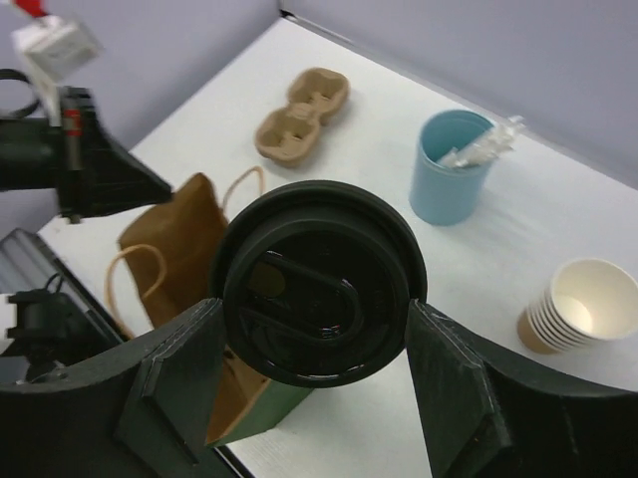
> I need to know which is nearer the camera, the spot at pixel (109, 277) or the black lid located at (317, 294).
The black lid located at (317, 294)
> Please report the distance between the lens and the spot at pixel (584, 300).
Around 47.0 cm
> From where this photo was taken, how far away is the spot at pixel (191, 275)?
Around 41.7 cm
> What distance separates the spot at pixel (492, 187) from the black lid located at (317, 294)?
Around 59.7 cm
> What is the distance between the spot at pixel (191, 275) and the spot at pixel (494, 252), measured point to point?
Around 45.3 cm
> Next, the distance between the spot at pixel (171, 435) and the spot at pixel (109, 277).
Around 66.1 cm
